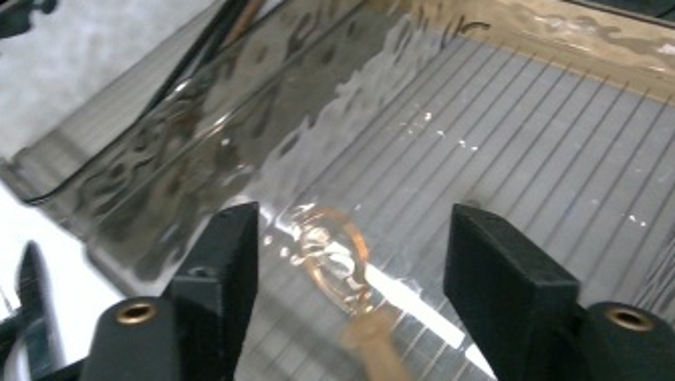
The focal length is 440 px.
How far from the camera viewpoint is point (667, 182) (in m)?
0.210

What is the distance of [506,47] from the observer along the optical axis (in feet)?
0.902

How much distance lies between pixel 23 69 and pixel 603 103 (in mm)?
335

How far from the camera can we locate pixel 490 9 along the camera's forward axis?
0.275 meters

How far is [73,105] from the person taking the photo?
0.957ft

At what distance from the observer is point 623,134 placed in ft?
0.748

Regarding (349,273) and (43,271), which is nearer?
(349,273)

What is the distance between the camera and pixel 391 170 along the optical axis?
232mm

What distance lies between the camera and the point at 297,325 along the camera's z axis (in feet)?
0.625

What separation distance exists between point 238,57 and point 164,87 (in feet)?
0.413

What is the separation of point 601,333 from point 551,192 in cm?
16.4

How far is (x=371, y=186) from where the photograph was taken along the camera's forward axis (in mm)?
228

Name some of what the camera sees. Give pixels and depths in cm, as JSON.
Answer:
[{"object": "amber spoon", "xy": [347, 283], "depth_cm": 19.9}]

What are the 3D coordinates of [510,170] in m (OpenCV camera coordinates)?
(0.085, -0.010, 0.223)

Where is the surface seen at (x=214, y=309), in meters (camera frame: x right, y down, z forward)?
(-0.020, 0.019, 0.068)

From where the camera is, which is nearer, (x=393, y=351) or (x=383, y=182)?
(x=393, y=351)

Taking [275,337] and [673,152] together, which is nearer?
[275,337]

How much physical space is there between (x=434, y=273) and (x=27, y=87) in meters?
0.268
